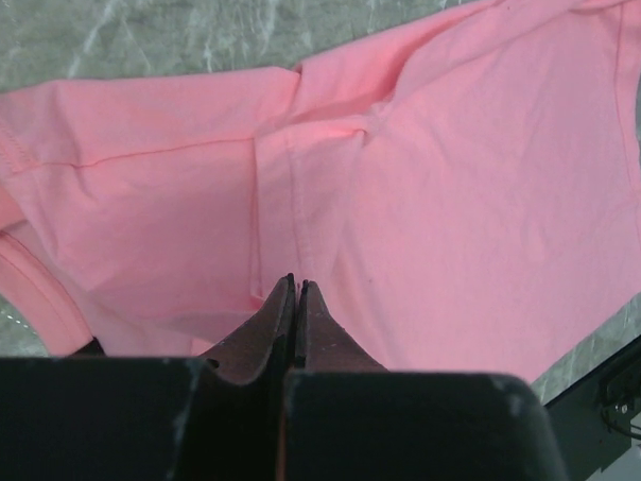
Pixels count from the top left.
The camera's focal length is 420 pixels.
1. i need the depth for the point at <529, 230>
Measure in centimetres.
40.2 centimetres
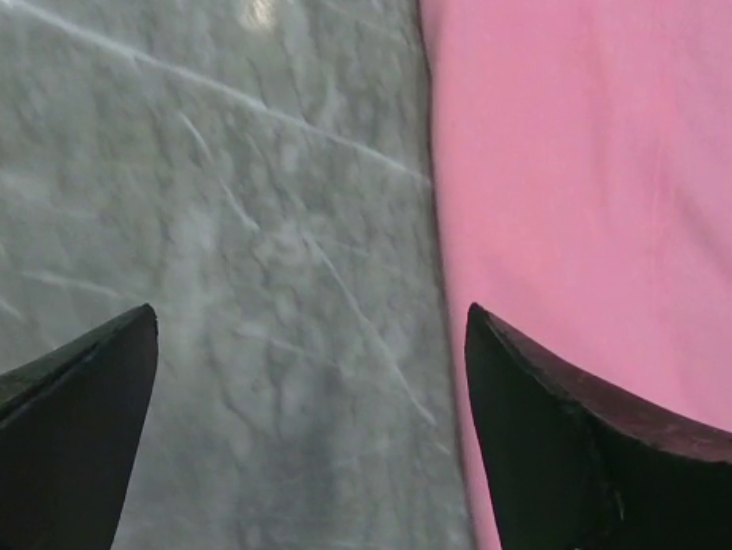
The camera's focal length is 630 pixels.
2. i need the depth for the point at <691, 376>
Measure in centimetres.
28.7 centimetres
